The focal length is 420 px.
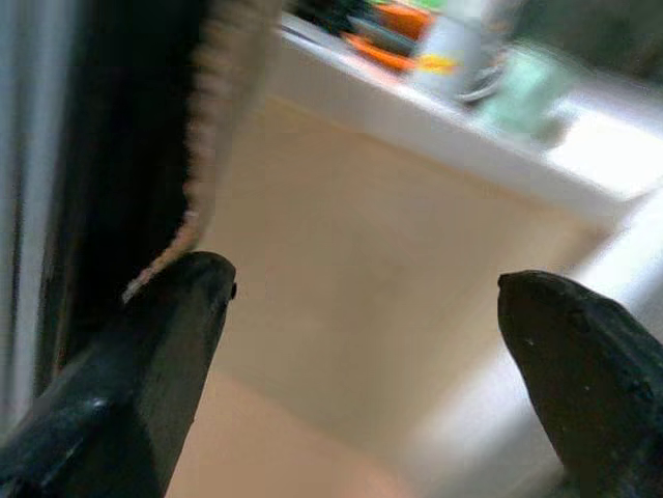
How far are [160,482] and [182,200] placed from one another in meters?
0.047

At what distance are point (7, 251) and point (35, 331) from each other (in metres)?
0.016

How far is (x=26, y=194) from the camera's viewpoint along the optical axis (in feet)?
0.214

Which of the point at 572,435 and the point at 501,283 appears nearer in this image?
the point at 572,435

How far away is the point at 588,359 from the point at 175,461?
0.074 metres

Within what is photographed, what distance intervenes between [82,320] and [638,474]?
3.58 inches

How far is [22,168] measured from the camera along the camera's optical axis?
6.4cm

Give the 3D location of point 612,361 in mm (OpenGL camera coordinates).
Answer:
(44, -18, -64)

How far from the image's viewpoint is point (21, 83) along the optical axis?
0.061 metres

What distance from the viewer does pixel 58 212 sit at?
0.067 m

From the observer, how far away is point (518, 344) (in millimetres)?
91

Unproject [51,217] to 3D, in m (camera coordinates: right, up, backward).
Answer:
(-0.045, 0.005, -0.067)

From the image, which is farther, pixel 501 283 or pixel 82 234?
pixel 501 283

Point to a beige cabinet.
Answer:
(383,260)

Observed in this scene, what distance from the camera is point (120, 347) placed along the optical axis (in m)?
0.061

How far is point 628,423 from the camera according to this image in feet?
0.200

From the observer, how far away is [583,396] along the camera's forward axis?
0.071 m
